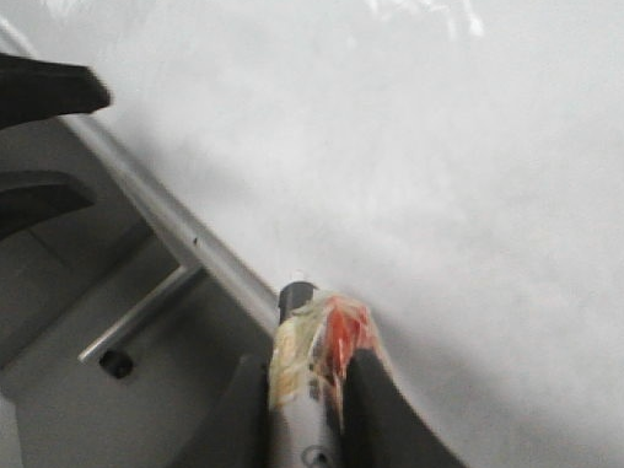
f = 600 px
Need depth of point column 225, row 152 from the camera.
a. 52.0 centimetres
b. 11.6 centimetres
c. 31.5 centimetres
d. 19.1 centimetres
c
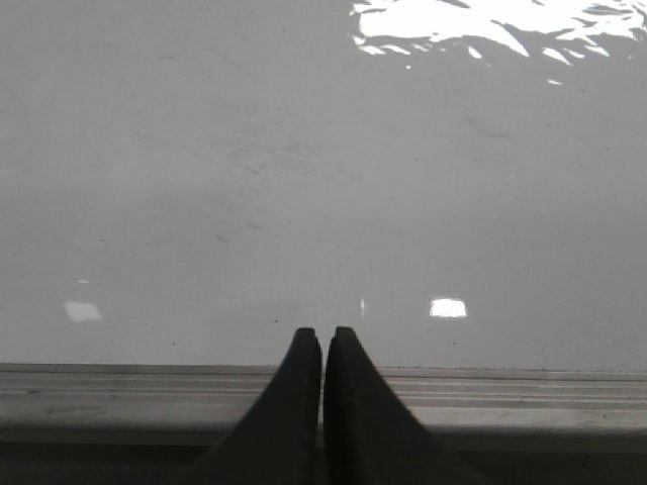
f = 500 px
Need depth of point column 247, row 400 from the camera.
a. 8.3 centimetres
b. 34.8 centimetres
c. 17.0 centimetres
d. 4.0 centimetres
c
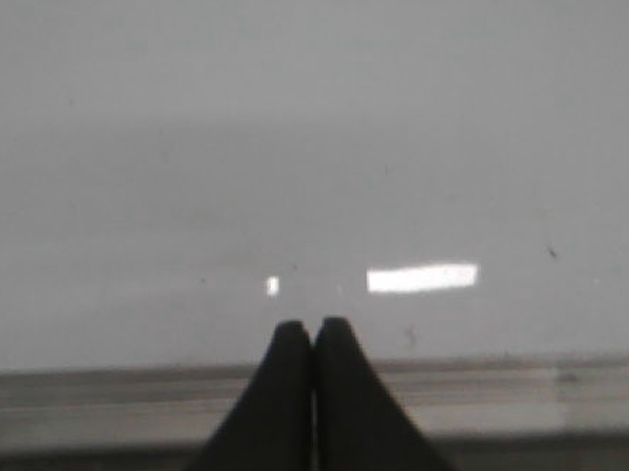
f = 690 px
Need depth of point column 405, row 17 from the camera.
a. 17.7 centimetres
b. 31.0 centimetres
a
